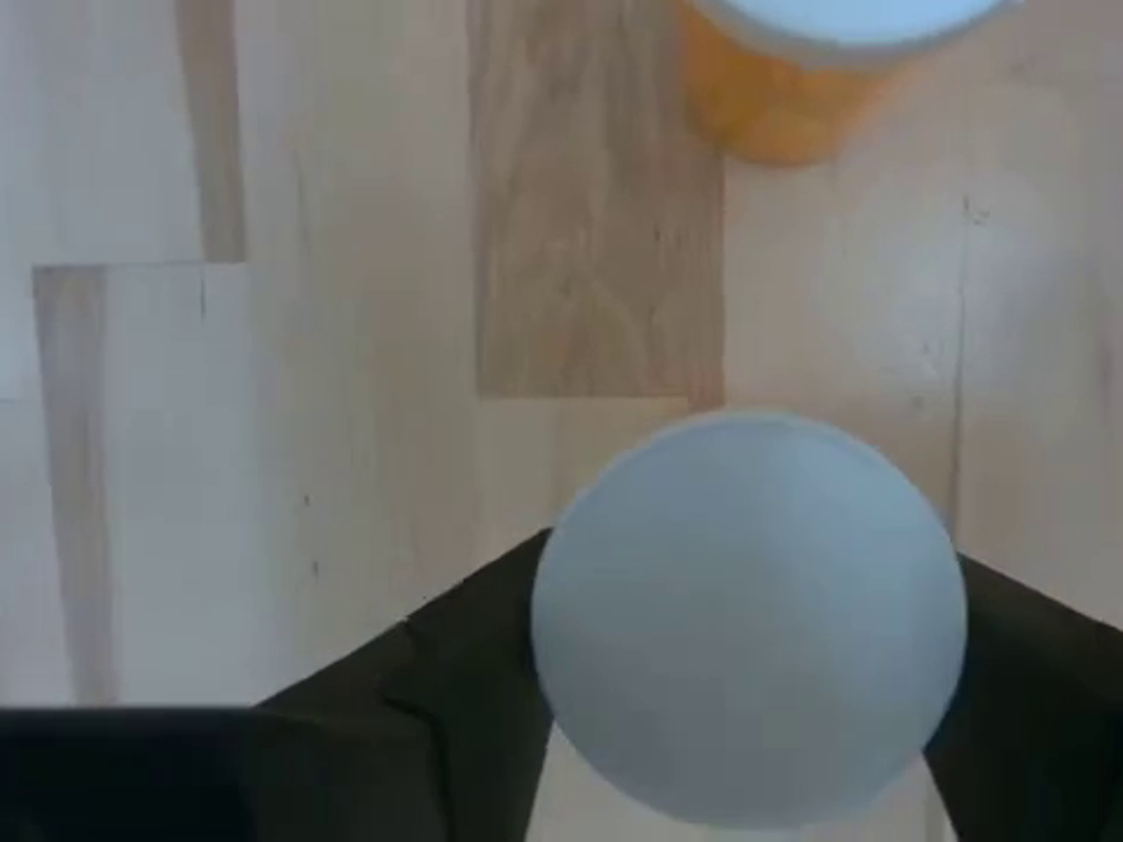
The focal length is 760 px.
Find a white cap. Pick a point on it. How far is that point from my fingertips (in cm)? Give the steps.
Where the fingertips would meet: at (726, 554), depth ≈ 10.9 cm
White cap: at (752, 606), depth ≈ 7.9 cm
Ahead = object depth - fingertip depth = 7.9 - 10.9 = -3.0 cm
Right of the fingertips ≈ 0.0 cm
Down from the fingertips ≈ 0.0 cm
Straight-line distance = √(ahead² + right² + down²) = √((-3.0)² + 0.0² + 0.0²) = 3.0 cm
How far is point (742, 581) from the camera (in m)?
0.079
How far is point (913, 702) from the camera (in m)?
0.078
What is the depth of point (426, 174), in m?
0.139
